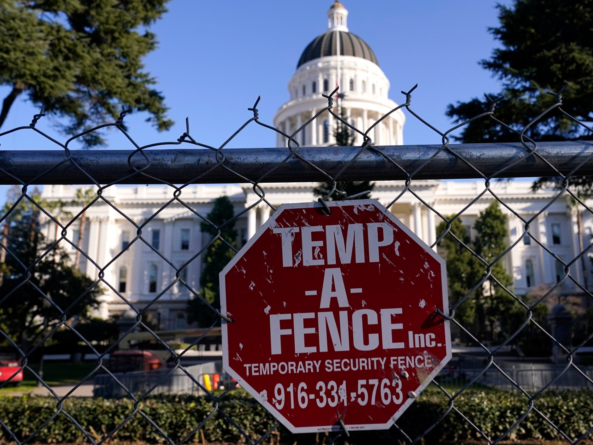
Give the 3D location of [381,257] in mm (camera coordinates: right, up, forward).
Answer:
(211, -87, 1363)

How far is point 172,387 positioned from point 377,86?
178 ft

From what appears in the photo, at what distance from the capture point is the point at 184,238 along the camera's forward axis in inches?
2187

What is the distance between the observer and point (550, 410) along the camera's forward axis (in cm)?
795

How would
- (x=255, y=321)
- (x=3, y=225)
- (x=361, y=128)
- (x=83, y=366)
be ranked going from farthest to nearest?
(x=361, y=128), (x=3, y=225), (x=83, y=366), (x=255, y=321)

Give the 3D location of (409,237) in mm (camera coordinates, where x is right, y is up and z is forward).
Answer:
(278, -38, 1358)

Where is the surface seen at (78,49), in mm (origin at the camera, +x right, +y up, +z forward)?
(-5062, 4008, 12879)

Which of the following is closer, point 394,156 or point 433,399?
point 394,156

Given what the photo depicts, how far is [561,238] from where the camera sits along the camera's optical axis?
52.6m

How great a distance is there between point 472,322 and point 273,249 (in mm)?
42536

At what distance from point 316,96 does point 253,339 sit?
57.9 m

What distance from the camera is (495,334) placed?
41.4 metres

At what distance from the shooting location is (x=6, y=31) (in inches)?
438

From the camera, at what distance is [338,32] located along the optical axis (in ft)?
211

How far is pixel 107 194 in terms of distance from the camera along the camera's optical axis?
49.3m

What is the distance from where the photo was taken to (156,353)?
84.6 feet

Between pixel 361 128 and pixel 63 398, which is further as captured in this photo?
pixel 361 128

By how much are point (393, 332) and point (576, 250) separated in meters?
55.7

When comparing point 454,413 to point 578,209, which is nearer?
point 454,413

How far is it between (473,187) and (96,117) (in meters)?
41.6

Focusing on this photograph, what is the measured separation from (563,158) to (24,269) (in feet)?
5.09

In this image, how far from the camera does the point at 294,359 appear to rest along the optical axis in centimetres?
132

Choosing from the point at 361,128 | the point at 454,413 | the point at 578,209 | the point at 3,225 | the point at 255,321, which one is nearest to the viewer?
the point at 255,321
